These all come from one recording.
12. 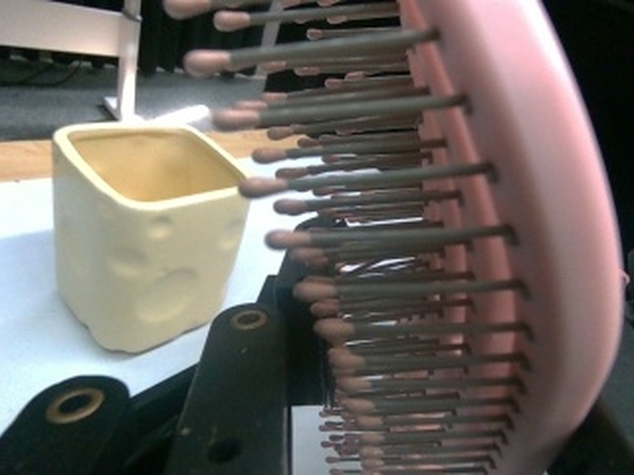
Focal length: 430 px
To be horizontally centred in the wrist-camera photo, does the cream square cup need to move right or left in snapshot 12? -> right
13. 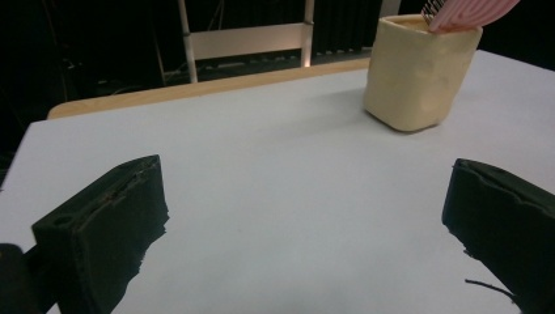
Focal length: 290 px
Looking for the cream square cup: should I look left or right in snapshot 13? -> right
